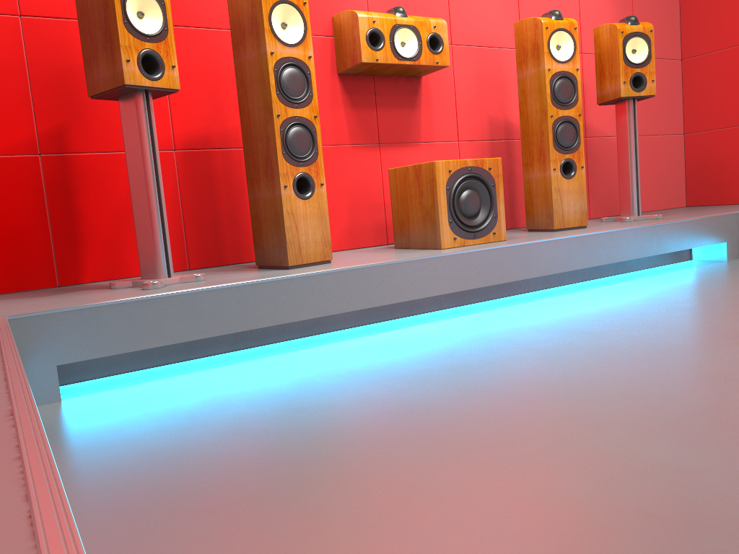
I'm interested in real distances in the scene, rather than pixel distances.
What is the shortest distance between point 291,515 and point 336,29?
250 cm

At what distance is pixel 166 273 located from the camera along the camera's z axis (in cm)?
214

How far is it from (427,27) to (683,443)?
7.84 feet

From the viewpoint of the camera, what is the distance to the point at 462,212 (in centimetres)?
268

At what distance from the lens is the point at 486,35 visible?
347 cm

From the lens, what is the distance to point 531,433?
122cm

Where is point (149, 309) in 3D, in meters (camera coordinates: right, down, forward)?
(-0.64, 0.09, 1.85)

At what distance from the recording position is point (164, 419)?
1502 mm

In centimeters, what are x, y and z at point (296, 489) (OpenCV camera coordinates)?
(-12, 35, 106)

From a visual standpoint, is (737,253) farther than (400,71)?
Yes

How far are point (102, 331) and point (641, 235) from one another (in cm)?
237

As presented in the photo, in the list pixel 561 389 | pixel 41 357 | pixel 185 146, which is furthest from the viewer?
pixel 185 146

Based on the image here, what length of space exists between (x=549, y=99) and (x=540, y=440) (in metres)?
2.24

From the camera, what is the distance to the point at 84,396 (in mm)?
1775

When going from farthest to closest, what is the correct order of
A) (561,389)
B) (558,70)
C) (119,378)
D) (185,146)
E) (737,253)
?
(737,253)
(558,70)
(185,146)
(119,378)
(561,389)

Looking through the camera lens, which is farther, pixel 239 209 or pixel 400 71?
pixel 400 71

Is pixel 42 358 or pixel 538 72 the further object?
pixel 538 72

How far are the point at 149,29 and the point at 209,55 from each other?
0.66 meters

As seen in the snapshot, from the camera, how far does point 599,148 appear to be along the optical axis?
157 inches

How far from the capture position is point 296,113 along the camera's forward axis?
2.32 meters

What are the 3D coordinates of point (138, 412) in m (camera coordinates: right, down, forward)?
(-0.57, 0.33, 1.57)

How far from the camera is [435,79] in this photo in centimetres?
331

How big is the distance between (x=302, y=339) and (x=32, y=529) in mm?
1846
